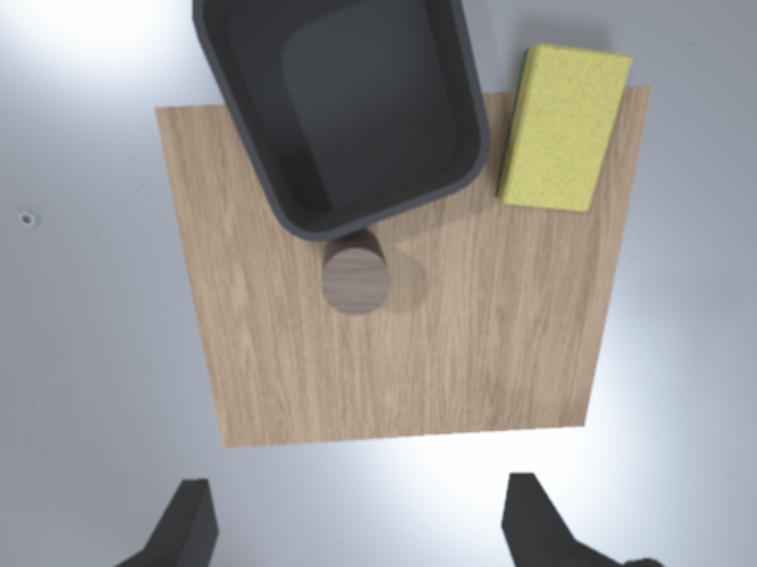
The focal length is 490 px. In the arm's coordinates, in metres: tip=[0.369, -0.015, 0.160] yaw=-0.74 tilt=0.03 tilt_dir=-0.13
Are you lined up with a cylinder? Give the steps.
Cylinder: pixel (355, 273)
Where the gripper would land: (347, 282)
Gap right in the picture ≈ 0.005 m
Gap up in the picture ≈ 0.006 m
Picture right, in the arm's axes = (cos(yaw), sin(yaw)) = (cos(-0.74), sin(-0.74)) = (0.738, -0.674)
Picture up, in the arm's axes = (-sin(yaw), cos(yaw)) = (0.674, 0.738)
Move = gap right × picture right + gap up × picture up = 0.005 × (0.738, -0.674) + 0.006 × (0.674, 0.738) = (0.008, 0.001) m
Goal = tip + move = (0.369, -0.015) + (0.008, 0.001) = (0.377, -0.014) m
Distance to move = √(0.008² + 0.001²) = 0.008 m
Lined up (within 0.02 m)? 0.008 < 0.02, so yes
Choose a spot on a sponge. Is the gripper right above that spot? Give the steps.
Sponge: pixel (561, 125)
Where the gripper would land: (347, 282)
Gap right in the picture ≈ 0.144 m
Gap up in the picture ≈ 0.090 m
Picture right, in the arm's axes = (cos(yaw), sin(yaw)) = (cos(-0.74), sin(-0.74)) = (0.738, -0.674)
Picture up, in the arm's axes = (-sin(yaw), cos(yaw)) = (0.674, 0.738)
Move = gap right × picture right + gap up × picture up = 0.144 × (0.738, -0.674) + 0.090 × (0.674, 0.738) = (0.167, -0.031) m
Goal = tip + move = (0.369, -0.015) + (0.167, -0.031) = (0.536, -0.046) m
Distance to move = √(0.167² + (-0.031)²) = 0.170 m
Lined up (within 0.02 m)? 0.170 ≥ 0.02, so no
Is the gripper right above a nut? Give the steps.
Nut: pixel (24, 220)
Where the gripper would land: (347, 282)
Gap right in the picture ≈ -0.234 m
Gap up in the picture ≈ 0.032 m
Picture right, in the arm's axes = (cos(yaw), sin(yaw)) = (cos(-0.74), sin(-0.74)) = (0.738, -0.674)
Picture up, in the arm's axes = (-sin(yaw), cos(yaw)) = (0.674, 0.738)
Move = gap right × picture right + gap up × picture up = -0.234 × (0.738, -0.674) + 0.032 × (0.674, 0.738) = (-0.151, 0.181) m
Goal = tip + move = (0.369, -0.015) + (-0.151, 0.181) = (0.218, 0.166) m
Distance to move = √((-0.151)² + 0.181²) = 0.236 m
Lined up (within 0.02 m)? 0.236 ≥ 0.02, so no
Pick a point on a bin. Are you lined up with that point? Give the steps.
Bin: pixel (346, 92)
Where the gripper would land: (347, 282)
Gap right in the picture ≈ 0.003 m
Gap up in the picture ≈ 0.111 m
Picture right, in the arm's axes = (cos(yaw), sin(yaw)) = (cos(-0.74), sin(-0.74)) = (0.738, -0.674)
Picture up, in the arm's axes = (-sin(yaw), cos(yaw)) = (0.674, 0.738)
Move = gap right × picture right + gap up × picture up = 0.003 × (0.738, -0.674) + 0.111 × (0.674, 0.738) = (0.077, 0.080) m
Goal = tip + move = (0.369, -0.015) + (0.077, 0.080) = (0.446, 0.065) m
Distance to move = √(0.077² + 0.080²) = 0.111 m
Lined up (within 0.02 m)? 0.111 ≥ 0.02, so no
